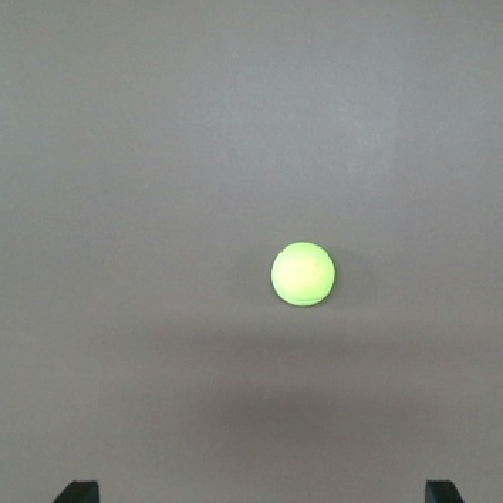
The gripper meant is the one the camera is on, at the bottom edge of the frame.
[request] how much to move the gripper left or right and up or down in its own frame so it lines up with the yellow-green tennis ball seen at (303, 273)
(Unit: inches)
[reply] 0.5 in right, 1.5 in up
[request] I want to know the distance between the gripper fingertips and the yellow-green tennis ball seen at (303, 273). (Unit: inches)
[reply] About 15.8 in
